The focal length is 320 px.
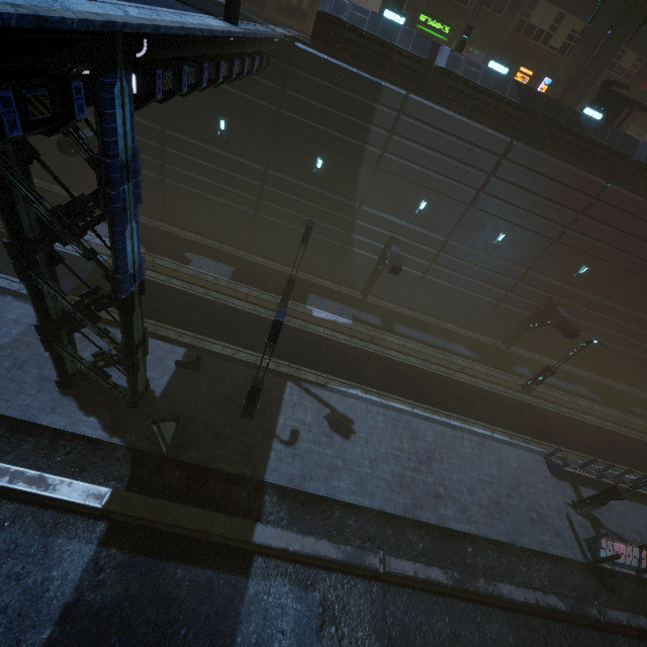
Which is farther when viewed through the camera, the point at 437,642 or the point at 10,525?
the point at 437,642

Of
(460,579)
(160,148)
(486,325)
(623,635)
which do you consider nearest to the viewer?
(460,579)

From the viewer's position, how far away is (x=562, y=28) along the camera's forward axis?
21859 mm

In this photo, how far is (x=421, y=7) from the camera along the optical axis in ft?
55.8

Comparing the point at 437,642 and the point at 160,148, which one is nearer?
the point at 437,642

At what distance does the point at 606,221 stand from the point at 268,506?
2358 centimetres

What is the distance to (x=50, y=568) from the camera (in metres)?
9.80

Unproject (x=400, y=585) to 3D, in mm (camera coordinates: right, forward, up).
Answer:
(2996, 12531, -10162)

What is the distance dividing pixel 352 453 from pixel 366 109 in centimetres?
1692

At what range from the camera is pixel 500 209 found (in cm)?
1903

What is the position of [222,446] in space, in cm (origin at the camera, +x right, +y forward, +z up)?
(-402, 1294, -491)

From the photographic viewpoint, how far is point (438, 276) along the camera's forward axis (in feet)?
73.4

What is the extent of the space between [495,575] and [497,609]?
1129mm

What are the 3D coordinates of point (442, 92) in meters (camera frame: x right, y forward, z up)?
(6.01, 16.38, 11.69)

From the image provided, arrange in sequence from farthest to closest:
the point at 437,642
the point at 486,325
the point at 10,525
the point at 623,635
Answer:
the point at 486,325
the point at 623,635
the point at 437,642
the point at 10,525

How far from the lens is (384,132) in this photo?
56.3 ft

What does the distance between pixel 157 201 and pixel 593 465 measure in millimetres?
31657

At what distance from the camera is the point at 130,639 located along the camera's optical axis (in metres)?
9.35

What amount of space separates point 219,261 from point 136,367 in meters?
11.2

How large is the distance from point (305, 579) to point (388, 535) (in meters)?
3.77

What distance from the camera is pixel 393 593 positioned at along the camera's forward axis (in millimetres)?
12266

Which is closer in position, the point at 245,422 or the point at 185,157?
the point at 245,422

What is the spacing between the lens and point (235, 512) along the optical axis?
1233 centimetres
